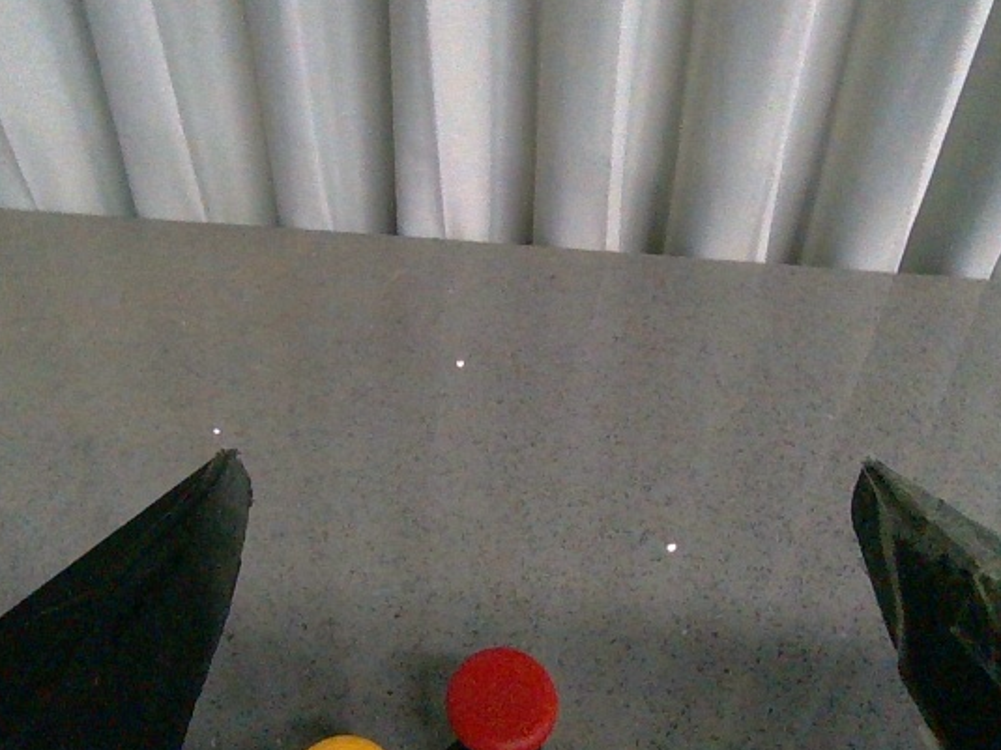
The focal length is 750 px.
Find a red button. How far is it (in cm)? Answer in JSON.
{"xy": [504, 702], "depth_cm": 24.6}
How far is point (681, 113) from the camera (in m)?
0.664
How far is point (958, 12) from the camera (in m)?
0.544
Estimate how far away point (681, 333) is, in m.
0.590
